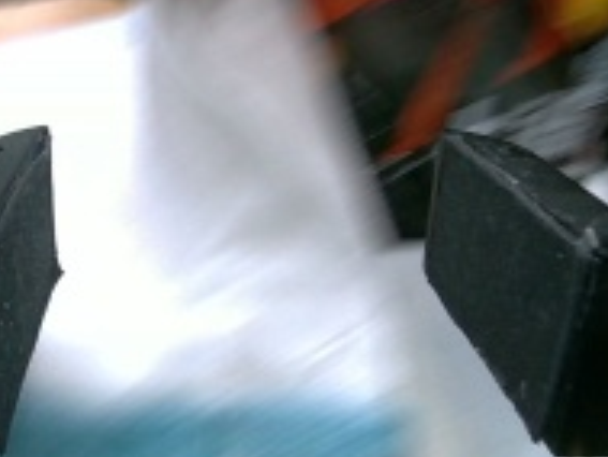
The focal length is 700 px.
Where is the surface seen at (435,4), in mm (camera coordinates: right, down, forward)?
(32, -56, 178)

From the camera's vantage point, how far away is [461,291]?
10.5cm

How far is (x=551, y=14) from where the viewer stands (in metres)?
0.18

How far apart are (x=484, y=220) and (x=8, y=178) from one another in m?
0.06

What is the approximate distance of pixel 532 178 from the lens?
0.09m

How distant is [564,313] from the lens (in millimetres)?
81

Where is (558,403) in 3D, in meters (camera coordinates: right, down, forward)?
(0.027, 0.019, 0.084)

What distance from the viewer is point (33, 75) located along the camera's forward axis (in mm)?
358

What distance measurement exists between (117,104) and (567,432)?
0.31 m

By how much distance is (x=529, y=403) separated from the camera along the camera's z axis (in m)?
0.09

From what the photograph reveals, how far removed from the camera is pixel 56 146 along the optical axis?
312 mm

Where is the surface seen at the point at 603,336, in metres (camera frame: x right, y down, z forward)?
(0.030, 0.011, 0.081)

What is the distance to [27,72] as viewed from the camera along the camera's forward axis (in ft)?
1.18

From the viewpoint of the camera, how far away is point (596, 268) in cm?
7.8
